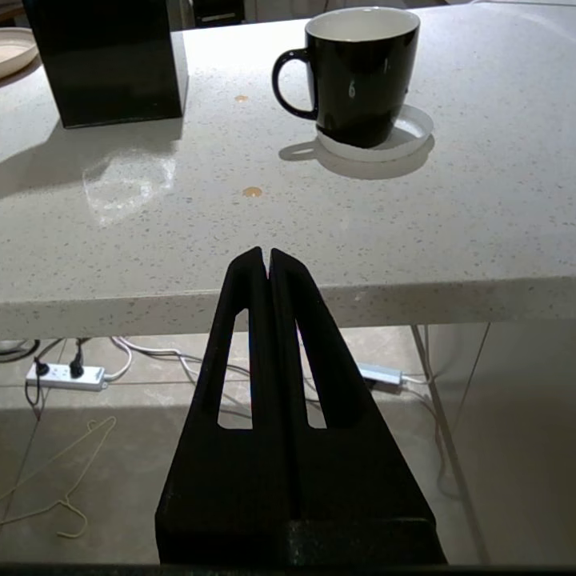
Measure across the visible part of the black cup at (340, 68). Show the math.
Actual span ~ 10.7 cm
Opposite edges: (282, 54), (408, 85)
Apparent span = sqrt((408 - 282)**2 + (85 - 54)**2) = 130 px
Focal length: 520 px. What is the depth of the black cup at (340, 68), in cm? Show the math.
Distance from the camera = focal length * actual span / apparent span = 520 * 10.7 / 130 = 42.8 cm
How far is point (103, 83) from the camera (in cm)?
50.9
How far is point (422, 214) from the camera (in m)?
0.38
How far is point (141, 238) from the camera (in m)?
0.39
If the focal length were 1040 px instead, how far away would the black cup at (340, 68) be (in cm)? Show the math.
Distance from the camera = focal length * actual span / apparent span = 1040 * 10.7 / 130 = 85.6 cm
